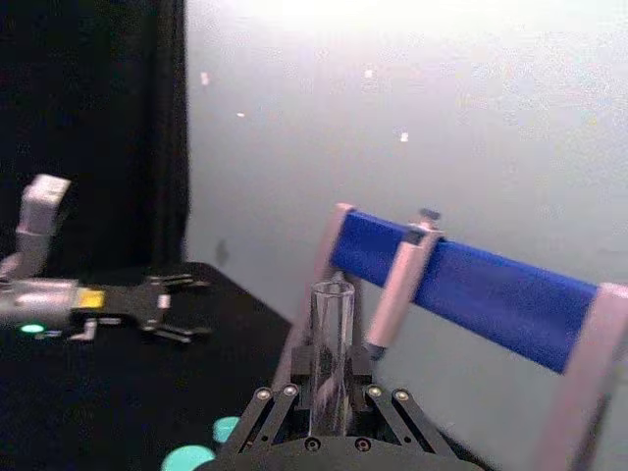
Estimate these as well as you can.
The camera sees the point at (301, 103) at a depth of twenty-six inches.
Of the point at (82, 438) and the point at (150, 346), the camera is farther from the point at (150, 346).
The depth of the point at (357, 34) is twenty-two inches.
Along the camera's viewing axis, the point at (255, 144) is thirty-one inches out.
